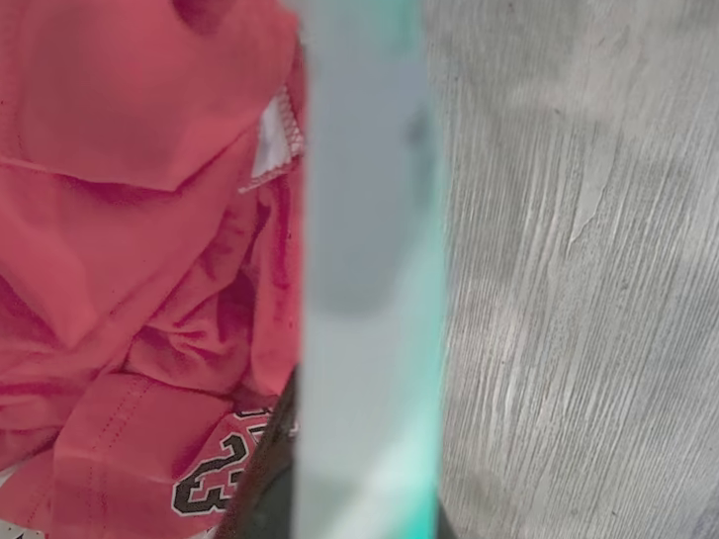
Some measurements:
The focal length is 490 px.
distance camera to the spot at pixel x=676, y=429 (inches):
12.9
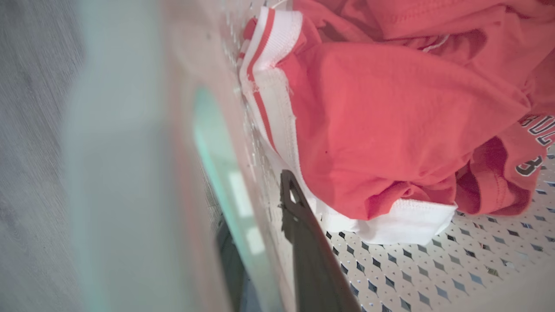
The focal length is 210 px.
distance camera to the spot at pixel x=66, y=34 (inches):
13.3
